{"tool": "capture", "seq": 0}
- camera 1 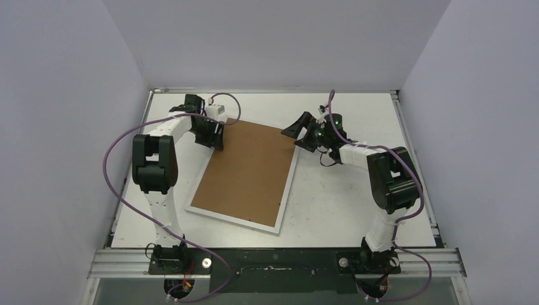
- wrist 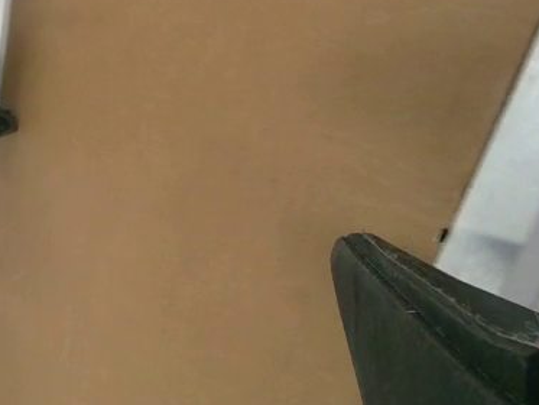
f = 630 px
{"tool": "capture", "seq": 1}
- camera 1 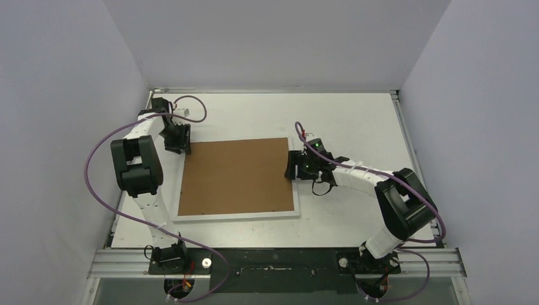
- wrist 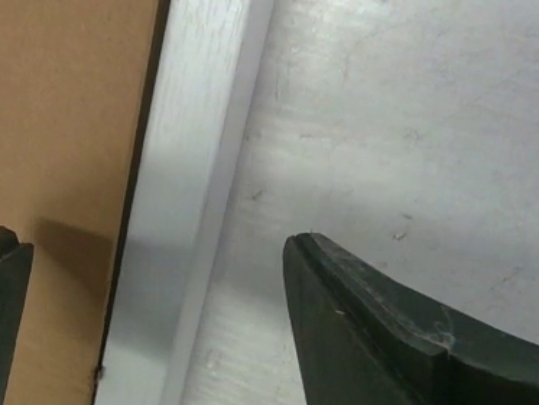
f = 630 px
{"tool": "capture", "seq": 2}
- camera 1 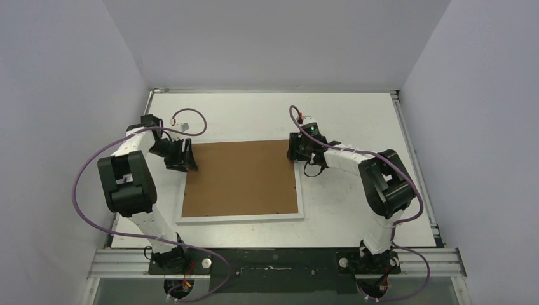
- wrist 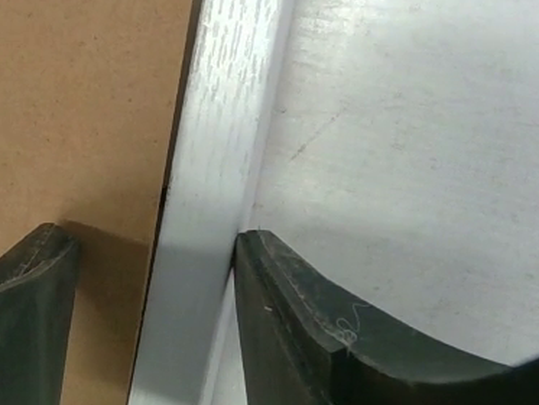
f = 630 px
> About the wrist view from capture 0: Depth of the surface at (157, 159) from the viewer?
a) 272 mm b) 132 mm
a
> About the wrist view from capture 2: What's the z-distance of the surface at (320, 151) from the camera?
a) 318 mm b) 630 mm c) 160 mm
c
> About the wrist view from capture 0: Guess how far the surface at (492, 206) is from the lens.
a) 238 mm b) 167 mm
b
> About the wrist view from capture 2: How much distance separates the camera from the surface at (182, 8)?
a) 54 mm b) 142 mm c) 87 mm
b
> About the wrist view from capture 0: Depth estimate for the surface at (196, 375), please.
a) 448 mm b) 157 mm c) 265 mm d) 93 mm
c
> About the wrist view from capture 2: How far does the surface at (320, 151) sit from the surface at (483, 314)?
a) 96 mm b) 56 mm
b
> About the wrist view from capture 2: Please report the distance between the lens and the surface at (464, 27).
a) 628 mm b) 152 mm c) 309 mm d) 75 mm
b
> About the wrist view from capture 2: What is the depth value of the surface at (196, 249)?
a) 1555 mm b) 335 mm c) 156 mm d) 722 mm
c
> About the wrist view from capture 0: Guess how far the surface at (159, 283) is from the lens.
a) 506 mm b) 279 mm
b
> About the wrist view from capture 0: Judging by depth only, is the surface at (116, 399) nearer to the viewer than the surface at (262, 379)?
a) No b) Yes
a
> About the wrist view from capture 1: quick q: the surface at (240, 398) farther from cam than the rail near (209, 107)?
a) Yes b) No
a
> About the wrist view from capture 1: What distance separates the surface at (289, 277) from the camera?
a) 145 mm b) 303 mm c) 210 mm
a
